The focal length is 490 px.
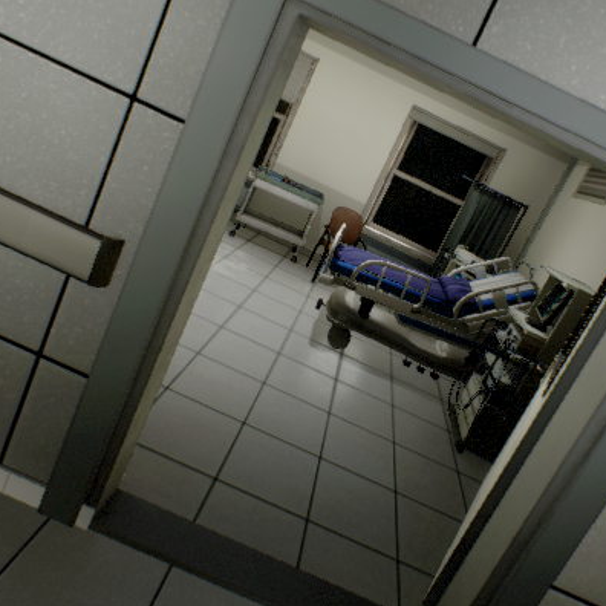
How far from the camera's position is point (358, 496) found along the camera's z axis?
291cm

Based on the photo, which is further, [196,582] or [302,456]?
[302,456]

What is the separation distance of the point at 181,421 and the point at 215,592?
0.97m

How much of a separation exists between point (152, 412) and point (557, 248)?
4.49 meters

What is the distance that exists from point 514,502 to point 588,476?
330 mm

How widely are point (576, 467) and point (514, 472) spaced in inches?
15.0

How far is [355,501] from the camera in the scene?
2866 mm

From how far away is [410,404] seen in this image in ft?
13.6

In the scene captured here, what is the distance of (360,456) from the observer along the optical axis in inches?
128

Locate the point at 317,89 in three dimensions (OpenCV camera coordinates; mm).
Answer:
(198, -2792, 6098)

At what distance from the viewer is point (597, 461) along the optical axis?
5.56 ft

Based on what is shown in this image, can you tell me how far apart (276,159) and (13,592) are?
546cm

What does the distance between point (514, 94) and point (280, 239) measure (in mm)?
5518

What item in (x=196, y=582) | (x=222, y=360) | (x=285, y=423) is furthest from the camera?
(x=222, y=360)

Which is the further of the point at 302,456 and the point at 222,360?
the point at 222,360

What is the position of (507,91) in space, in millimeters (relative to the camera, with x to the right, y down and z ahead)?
(623, -646, 1365)

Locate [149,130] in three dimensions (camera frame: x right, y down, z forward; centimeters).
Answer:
(-50, -57, 162)

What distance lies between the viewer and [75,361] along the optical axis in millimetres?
1938

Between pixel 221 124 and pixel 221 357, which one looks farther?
pixel 221 357

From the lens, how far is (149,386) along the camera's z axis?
1953mm

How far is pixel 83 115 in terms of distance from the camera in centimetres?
164

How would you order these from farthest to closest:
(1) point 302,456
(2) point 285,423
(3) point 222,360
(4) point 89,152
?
(3) point 222,360 > (2) point 285,423 > (1) point 302,456 > (4) point 89,152

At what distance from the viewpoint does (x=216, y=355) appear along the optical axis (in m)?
3.62
